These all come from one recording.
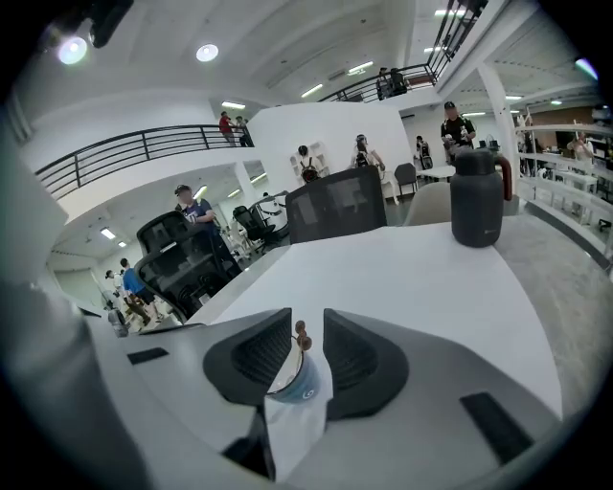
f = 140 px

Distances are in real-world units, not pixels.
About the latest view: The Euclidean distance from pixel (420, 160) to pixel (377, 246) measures 471.7 cm.
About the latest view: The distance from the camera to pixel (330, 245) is 53.3 cm.
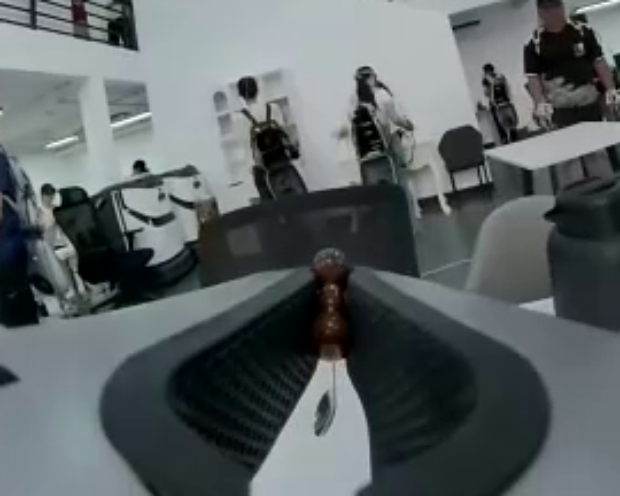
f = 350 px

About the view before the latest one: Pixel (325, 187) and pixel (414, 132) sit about 460.5 cm from each other.
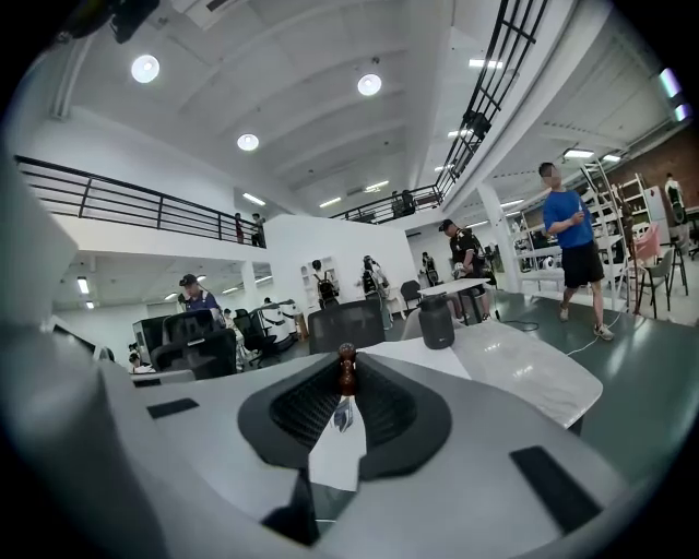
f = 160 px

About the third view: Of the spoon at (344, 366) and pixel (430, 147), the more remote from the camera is pixel (430, 147).
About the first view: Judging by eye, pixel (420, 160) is 319.0 cm from the camera.
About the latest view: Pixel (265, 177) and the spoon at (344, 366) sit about 618.7 cm from each other.
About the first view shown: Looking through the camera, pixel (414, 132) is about 287.3 cm away.
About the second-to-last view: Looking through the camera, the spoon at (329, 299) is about 11.5 cm away.
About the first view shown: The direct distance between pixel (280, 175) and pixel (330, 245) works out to 368.0 cm.
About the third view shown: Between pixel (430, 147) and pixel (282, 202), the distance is 501.0 cm.
